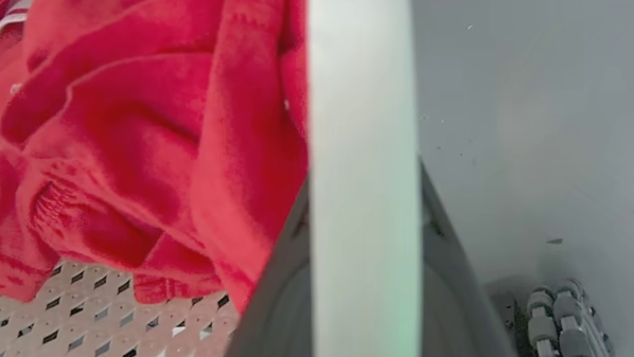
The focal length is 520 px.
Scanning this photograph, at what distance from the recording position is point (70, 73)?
0.498 ft

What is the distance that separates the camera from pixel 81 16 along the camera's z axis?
0.153 meters

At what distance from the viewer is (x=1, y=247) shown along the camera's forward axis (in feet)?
0.722

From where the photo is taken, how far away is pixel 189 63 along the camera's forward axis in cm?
14.4

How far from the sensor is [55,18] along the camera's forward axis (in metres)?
0.153

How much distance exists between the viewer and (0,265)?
227 mm

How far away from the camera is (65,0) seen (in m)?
0.153
